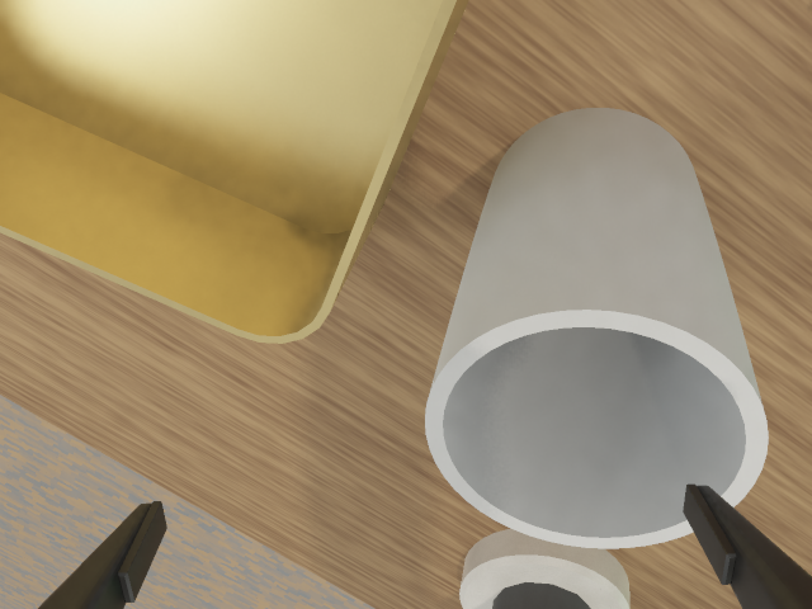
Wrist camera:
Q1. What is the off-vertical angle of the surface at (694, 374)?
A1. approx. 0°

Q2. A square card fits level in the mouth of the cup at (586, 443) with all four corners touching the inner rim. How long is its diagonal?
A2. approx. 69 millimeters

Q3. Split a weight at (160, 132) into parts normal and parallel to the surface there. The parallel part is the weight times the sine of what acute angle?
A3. approx. 0°

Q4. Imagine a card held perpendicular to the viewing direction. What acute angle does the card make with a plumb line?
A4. approx. 52°

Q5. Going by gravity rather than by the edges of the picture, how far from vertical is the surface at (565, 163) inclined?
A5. approx. 1°

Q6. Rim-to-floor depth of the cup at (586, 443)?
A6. approx. 117 millimeters

